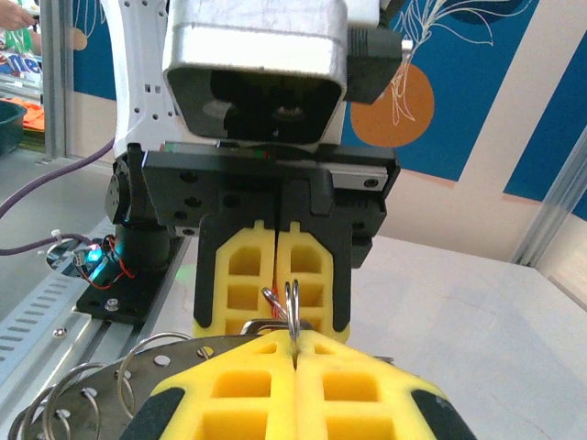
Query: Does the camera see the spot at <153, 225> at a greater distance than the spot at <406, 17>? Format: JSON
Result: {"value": false}
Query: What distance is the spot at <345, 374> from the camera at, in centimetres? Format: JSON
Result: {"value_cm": 7.2}
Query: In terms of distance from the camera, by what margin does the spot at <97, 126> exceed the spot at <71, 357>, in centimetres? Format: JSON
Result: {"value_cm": 36.7}
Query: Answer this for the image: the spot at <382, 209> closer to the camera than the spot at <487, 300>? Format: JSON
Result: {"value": true}
